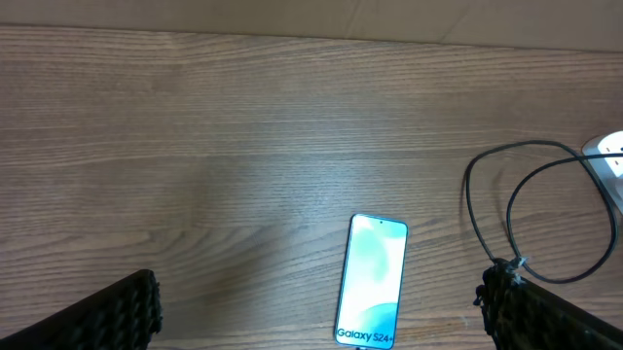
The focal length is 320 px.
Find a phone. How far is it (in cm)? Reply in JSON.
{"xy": [366, 321], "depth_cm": 38.4}
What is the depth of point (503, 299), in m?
0.088
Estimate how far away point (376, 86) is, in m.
0.440
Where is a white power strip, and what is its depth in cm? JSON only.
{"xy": [604, 145], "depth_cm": 45.4}
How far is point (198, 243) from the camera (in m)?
0.374
